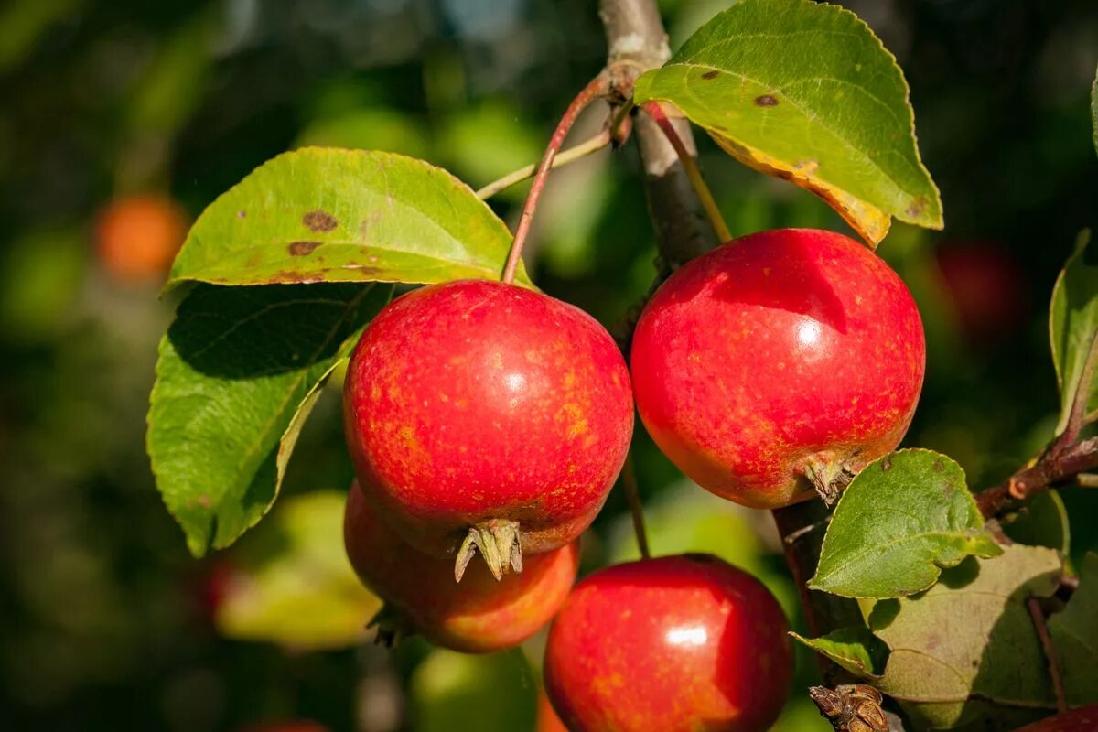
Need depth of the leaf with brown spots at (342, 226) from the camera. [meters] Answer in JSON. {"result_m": 0.274}
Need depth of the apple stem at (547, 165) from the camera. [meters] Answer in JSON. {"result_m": 0.276}
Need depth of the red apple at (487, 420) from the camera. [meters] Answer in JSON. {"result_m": 0.243}
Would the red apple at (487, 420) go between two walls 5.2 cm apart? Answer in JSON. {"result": true}
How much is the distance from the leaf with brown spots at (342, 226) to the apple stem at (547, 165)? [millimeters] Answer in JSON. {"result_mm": 34}
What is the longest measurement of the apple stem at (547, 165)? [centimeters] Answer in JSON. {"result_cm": 3.6}
